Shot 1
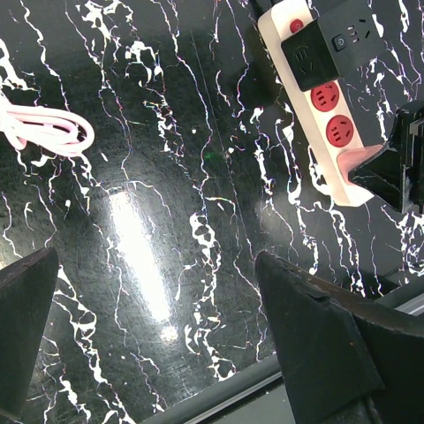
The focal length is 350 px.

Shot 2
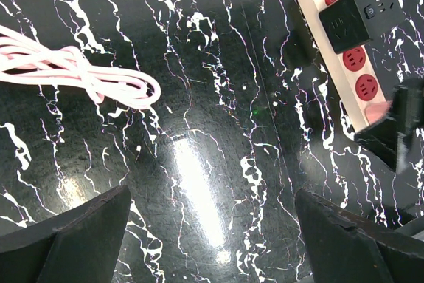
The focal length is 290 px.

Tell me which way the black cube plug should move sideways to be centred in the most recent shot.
left
